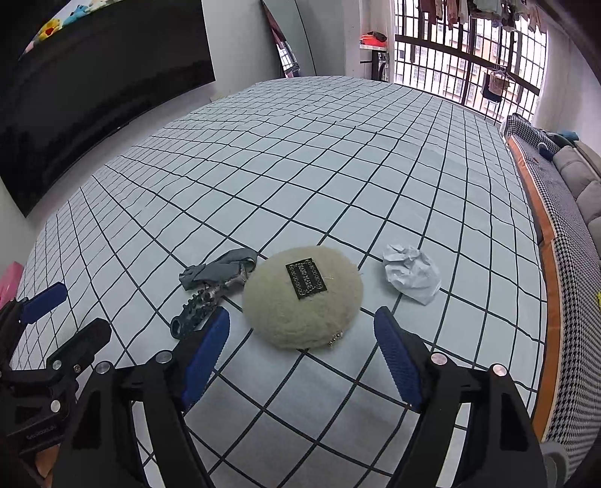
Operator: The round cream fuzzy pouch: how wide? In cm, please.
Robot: 7.1
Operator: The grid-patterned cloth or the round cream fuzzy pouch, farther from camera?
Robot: grid-patterned cloth
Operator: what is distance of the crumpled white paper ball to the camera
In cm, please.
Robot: 14.7
